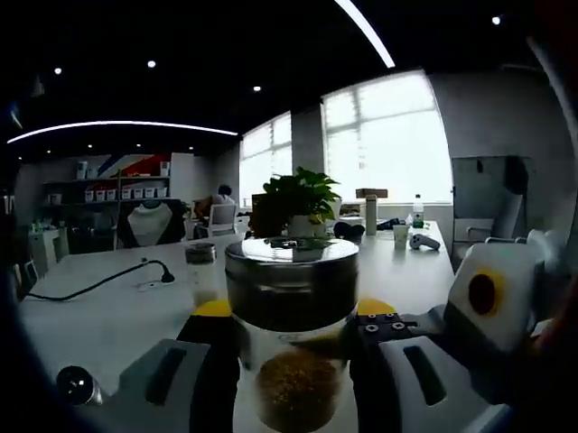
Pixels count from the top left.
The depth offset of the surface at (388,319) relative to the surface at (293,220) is -0.83 m.
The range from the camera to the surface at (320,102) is 2.62 m.
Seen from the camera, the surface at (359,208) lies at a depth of 1.85 m.
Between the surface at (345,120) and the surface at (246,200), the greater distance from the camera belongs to the surface at (246,200).
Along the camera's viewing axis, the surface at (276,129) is 3.39 m out.
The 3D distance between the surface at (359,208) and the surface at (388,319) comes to 1.89 m.
